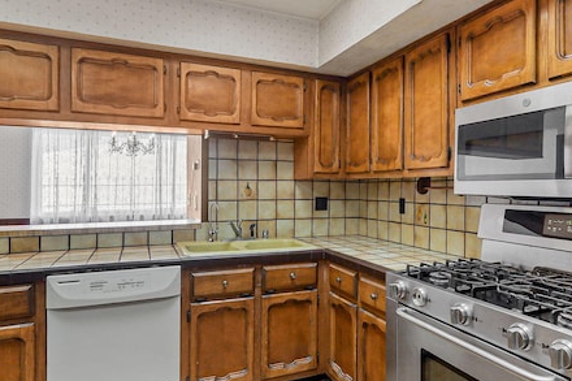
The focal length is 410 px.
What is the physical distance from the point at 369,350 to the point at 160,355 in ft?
3.67

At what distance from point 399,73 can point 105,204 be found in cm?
363

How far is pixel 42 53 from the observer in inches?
88.7

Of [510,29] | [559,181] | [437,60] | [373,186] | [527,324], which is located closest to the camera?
[527,324]

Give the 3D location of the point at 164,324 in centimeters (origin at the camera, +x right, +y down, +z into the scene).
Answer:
(-64, 72, 227)

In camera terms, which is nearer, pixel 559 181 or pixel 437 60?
pixel 559 181

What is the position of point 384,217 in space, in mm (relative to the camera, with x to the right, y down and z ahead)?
(720, 197, 2897)

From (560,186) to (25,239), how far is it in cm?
270

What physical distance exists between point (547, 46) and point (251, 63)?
1.73m

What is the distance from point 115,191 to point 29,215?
1247 mm

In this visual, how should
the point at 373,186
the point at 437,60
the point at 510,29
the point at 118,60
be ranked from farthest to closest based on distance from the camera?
the point at 373,186 > the point at 118,60 > the point at 437,60 > the point at 510,29

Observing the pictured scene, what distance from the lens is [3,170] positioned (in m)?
5.08

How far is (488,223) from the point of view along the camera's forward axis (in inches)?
73.2

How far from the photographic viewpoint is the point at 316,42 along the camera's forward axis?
2.71 m

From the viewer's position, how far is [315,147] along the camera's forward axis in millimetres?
2831

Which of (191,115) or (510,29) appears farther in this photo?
(191,115)

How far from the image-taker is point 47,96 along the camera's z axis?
2.27 m

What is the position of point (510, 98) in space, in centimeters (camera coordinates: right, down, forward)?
(89, -36, 153)

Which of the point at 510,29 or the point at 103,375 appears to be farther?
the point at 103,375

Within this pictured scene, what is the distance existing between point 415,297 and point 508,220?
0.61 m

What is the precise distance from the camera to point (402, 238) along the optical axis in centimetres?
268

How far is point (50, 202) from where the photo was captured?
15.4 ft

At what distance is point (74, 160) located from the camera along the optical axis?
184 inches
